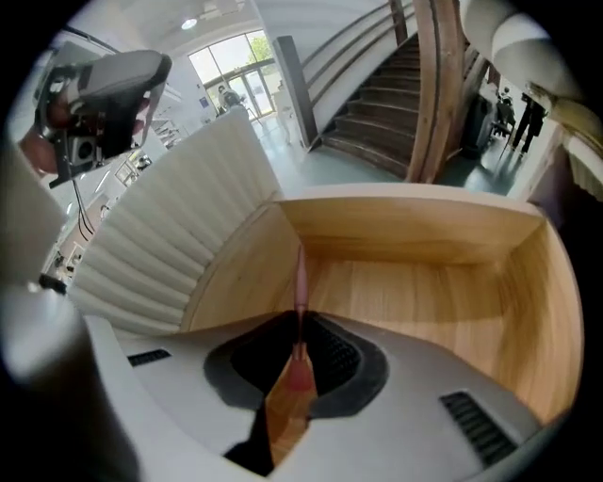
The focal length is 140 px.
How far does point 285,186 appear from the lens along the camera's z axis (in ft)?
4.41

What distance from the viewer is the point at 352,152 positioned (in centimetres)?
122.1

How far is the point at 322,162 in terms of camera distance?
138.7cm

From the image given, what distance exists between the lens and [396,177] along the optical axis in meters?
0.95

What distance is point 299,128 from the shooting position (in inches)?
57.50

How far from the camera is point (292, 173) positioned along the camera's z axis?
1.44m

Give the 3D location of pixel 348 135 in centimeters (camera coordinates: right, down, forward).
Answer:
(49.3, -118.4, 130.6)

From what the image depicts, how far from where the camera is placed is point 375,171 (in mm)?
1087

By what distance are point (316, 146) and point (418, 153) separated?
133.7 cm

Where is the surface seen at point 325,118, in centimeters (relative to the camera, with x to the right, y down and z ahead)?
(26.8, -150.3, 138.0)

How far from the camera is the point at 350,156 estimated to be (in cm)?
127.5

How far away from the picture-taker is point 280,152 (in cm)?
188.8

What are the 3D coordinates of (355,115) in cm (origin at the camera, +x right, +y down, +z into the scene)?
(60.8, -148.0, 126.5)
